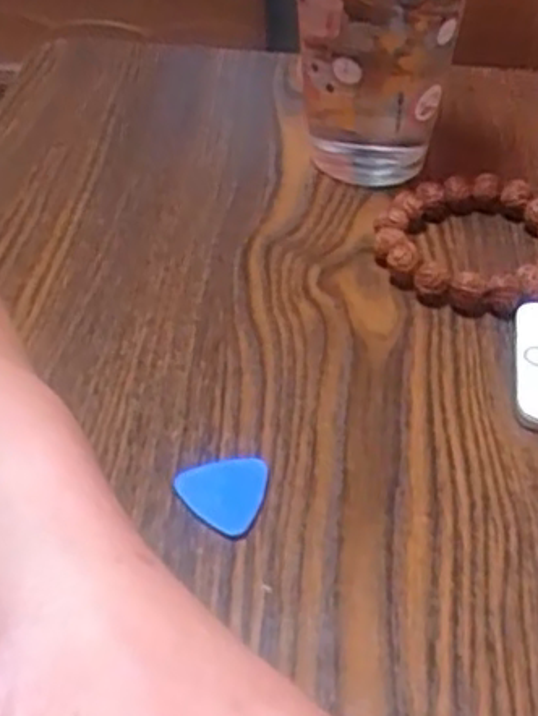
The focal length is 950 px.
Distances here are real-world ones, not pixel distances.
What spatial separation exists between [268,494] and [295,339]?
78 mm

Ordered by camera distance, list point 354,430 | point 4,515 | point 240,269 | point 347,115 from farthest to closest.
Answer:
point 347,115 → point 240,269 → point 354,430 → point 4,515

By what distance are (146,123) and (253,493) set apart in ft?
0.803

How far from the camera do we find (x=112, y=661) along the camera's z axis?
174 millimetres

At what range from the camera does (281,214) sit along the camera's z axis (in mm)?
430

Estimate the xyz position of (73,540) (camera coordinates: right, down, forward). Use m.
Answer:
(-0.039, 0.036, 0.197)

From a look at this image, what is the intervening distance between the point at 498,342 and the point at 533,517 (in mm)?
85

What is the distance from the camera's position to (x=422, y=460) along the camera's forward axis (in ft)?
1.080

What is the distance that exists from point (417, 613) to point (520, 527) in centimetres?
4.9

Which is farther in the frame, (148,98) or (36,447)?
(148,98)

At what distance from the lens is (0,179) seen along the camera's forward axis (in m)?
0.443

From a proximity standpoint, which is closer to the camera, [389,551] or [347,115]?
[389,551]

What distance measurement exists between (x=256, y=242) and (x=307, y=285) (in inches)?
1.43

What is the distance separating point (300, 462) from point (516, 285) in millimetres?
121

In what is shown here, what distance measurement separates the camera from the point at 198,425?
0.339m

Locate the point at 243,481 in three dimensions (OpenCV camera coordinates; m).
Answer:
(-0.008, 0.041, 0.316)

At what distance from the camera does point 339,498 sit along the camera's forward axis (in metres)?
0.318

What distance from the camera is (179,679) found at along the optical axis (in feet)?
0.571

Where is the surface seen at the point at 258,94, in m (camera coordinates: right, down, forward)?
(-0.006, -0.142, 0.505)

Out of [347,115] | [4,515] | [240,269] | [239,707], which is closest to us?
[239,707]

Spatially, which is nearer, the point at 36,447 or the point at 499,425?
the point at 36,447

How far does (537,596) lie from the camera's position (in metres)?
0.291

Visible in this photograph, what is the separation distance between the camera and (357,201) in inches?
17.17
